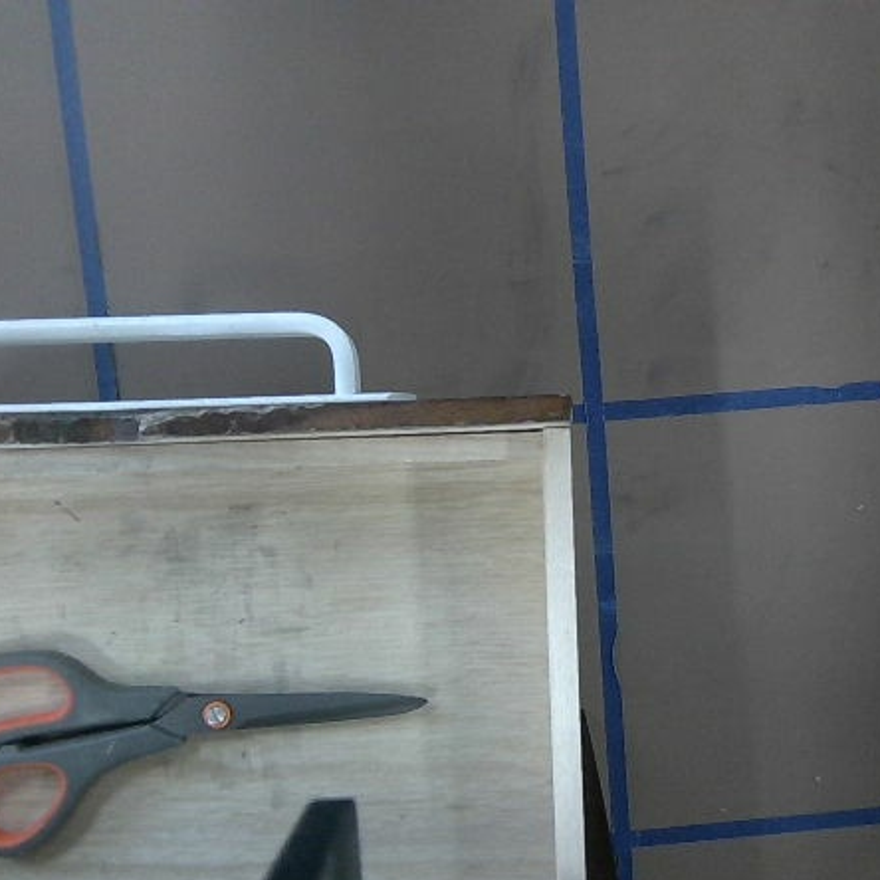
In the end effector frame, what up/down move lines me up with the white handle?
0.094 metres up
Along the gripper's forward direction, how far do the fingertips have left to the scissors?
approx. 0.193 metres
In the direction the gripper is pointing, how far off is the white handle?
approx. 0.174 metres
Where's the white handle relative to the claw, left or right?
left
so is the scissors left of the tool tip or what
yes
